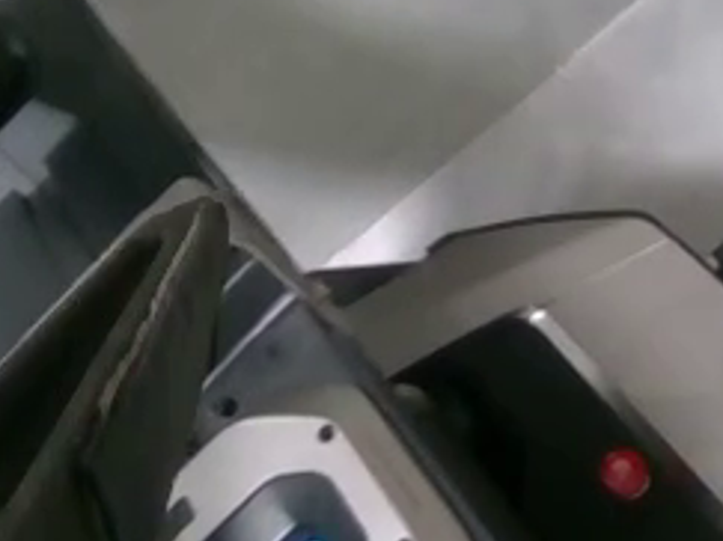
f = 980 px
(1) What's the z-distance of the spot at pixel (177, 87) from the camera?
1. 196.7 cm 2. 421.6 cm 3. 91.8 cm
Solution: 3.
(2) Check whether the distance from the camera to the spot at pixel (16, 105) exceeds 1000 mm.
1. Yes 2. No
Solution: 2.
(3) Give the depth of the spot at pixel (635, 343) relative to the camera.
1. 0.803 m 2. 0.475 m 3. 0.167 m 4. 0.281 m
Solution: 1.
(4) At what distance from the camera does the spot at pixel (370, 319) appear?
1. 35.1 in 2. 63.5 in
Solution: 1.
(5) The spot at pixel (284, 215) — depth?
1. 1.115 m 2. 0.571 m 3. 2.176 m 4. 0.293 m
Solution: 1.
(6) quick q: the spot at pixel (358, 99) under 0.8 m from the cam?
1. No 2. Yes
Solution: 1.
